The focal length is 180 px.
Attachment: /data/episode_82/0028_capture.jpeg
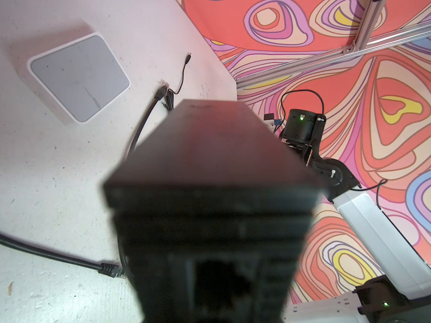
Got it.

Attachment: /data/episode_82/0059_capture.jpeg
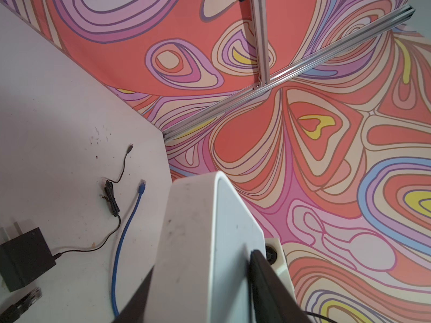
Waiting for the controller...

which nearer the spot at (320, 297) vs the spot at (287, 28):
spot at (320, 297)
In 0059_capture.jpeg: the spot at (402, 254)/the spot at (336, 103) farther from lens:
spot at (336, 103)
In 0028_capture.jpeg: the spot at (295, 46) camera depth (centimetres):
66.6
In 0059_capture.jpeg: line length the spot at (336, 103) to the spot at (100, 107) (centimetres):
71.5
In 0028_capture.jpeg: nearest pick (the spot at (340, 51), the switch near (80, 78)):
switch near (80, 78)
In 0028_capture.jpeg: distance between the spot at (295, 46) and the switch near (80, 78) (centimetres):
71.6
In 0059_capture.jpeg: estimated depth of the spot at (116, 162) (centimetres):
41.8
